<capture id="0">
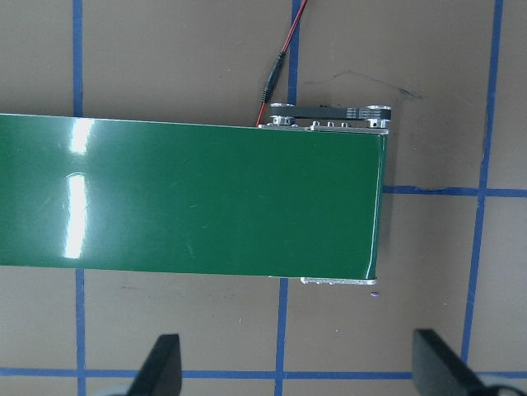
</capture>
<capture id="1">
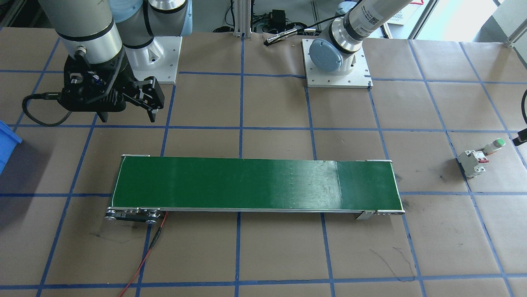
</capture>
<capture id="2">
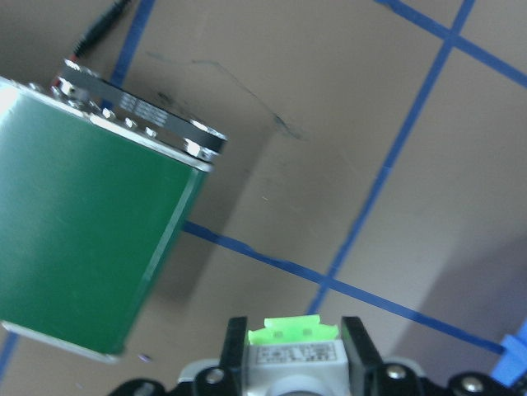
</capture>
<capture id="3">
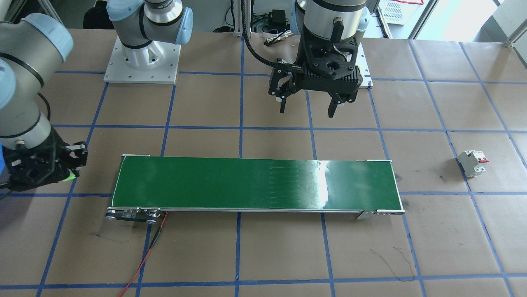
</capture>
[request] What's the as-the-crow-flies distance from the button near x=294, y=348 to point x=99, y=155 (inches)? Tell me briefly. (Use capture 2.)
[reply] 6.9 in or so.
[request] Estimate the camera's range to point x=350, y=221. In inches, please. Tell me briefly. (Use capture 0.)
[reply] Approximately 15.4 in.
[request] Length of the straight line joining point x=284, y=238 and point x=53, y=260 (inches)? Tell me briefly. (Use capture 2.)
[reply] Just about 7.2 in.
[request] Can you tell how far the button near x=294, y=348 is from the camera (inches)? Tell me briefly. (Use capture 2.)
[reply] Depth: 5.5 in.
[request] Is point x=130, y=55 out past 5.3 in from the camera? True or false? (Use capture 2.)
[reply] true
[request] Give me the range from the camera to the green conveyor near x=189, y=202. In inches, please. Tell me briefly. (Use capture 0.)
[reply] Looks like 15.0 in.
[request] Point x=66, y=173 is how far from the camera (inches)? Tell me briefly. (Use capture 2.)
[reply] Estimated at 9.6 in.
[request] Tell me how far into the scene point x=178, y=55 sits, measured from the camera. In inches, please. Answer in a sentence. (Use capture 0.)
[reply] I'd estimate 16.9 in.
